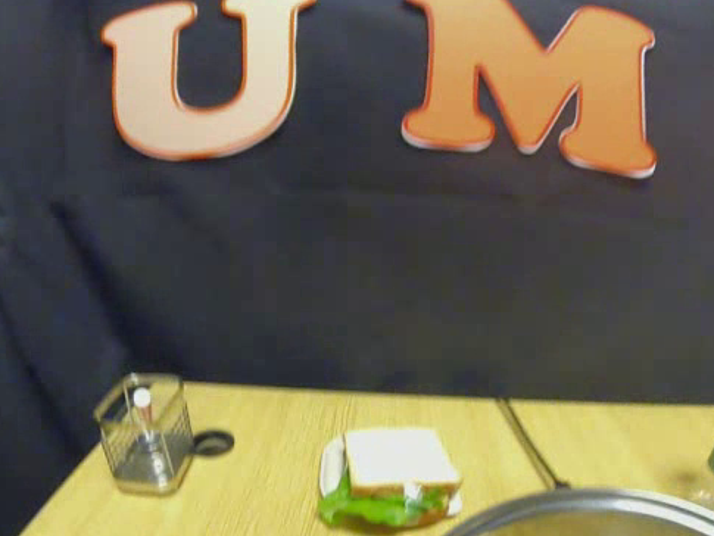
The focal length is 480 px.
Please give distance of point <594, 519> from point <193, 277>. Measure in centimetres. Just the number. 58.6
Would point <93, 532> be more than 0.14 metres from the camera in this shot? yes
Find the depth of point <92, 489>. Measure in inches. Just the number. 14.6
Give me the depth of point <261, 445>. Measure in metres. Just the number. 0.483
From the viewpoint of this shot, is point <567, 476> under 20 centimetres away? no
